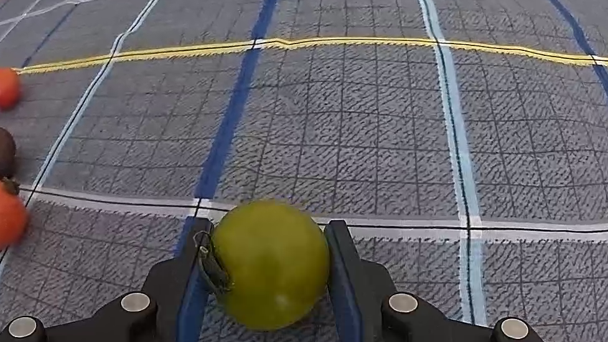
the green tomato at pixel (270, 248) width across:
29 mm.
nearer of the red tomato at pixel (0, 88) and the green tomato at pixel (270, 248):
The green tomato.
